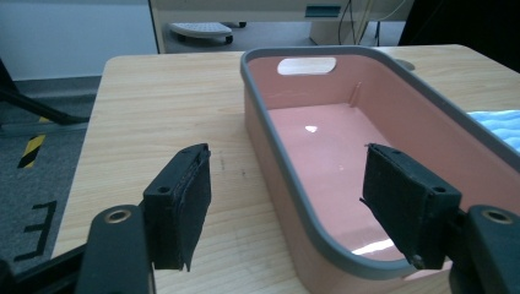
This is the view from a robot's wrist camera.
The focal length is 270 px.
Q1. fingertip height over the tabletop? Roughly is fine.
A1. The tips are 140 mm up.

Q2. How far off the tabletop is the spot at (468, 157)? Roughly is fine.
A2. It's 62 mm up.

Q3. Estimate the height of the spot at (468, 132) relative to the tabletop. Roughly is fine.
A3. Its height is 79 mm.

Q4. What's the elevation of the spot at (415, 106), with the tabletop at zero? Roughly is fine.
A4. It's 65 mm up.

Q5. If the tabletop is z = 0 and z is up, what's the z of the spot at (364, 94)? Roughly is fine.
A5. Its height is 31 mm.

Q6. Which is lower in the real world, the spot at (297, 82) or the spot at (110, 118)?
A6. The spot at (110, 118) is lower.

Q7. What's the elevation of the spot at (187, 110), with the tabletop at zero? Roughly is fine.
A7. Its height is 0 mm.

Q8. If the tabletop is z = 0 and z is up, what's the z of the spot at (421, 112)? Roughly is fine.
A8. Its height is 64 mm.

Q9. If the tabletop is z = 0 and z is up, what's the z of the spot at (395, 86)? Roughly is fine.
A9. It's 67 mm up.

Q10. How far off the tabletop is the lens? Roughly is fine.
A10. It's 223 mm up.

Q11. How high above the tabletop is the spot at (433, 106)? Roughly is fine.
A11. It's 78 mm up.

